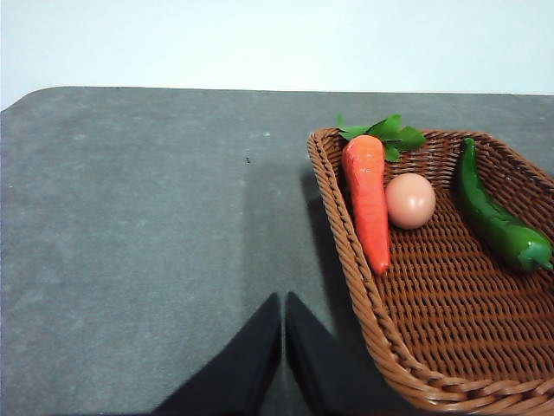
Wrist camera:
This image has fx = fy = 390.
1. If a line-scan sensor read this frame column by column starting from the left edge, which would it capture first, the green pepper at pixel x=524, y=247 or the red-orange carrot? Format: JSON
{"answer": "the red-orange carrot"}
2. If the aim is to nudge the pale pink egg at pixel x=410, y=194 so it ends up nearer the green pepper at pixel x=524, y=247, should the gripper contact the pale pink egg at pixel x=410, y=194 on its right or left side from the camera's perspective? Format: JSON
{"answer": "left"}
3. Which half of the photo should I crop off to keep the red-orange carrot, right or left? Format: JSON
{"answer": "left"}
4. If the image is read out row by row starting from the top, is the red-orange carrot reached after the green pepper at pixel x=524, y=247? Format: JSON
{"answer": "no"}
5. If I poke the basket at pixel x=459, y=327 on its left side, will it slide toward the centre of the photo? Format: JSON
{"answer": "no"}
